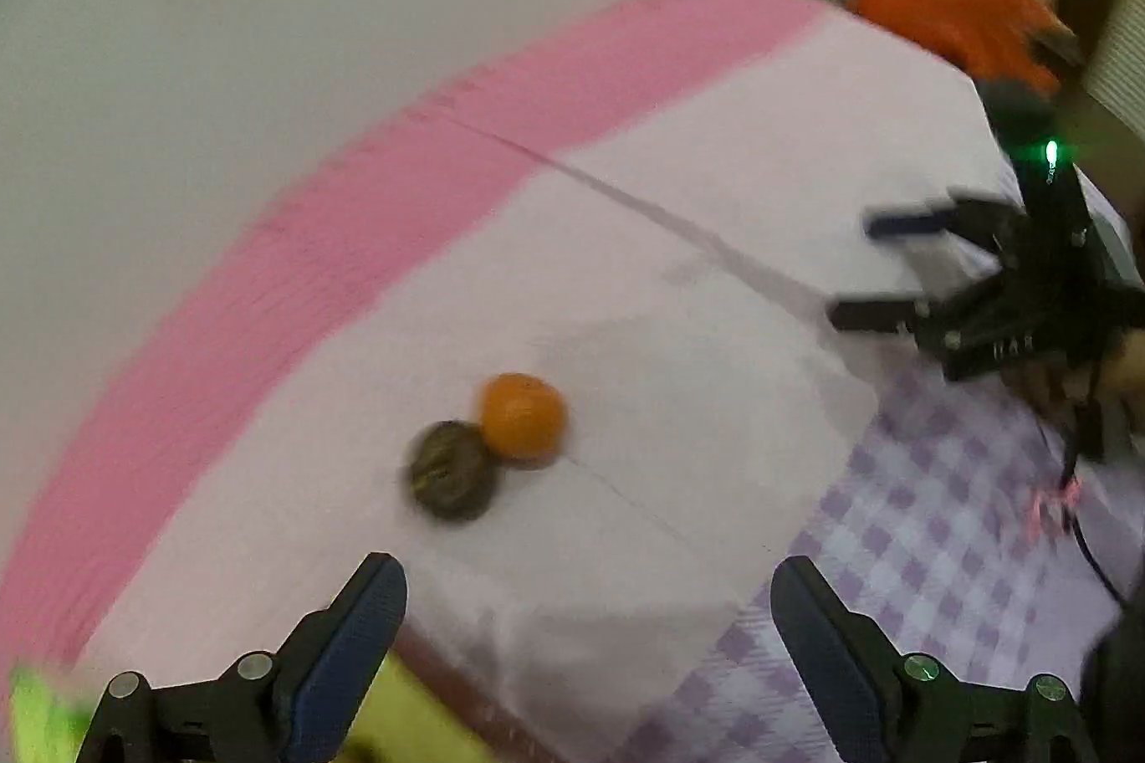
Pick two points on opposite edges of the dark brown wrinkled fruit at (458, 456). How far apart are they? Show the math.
Actual size ≈ 4.1 cm
Endpoints: (440, 517), (468, 423)
Apparent size = √((468 − 440)² + (517 − 423)²) = 98 px
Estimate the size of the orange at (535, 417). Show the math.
Actual size ≈ 3.6 cm
Endpoints: (479, 417), (566, 417)
Apparent size = 566 − 479 = 87 px
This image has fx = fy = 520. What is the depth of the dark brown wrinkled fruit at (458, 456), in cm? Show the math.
Distance from the camera = focal length × actual size / apparent size = 520 × 4.1 / 98 = 21.8 cm
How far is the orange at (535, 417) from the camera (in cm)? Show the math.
Distance from the camera = focal length × actual size / apparent size = 520 × 3.6 / 87 = 21.5 cm
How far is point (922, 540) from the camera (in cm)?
20.3
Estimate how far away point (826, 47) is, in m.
0.39
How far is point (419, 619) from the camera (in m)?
0.20
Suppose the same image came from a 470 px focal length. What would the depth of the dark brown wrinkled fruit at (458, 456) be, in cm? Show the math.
Distance from the camera = focal length × actual size / apparent size = 470 × 4.1 / 98 = 19.7 cm
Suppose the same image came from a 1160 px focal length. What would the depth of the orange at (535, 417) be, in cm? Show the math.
Distance from the camera = focal length × actual size / apparent size = 1160 × 3.6 / 87 = 48.0 cm
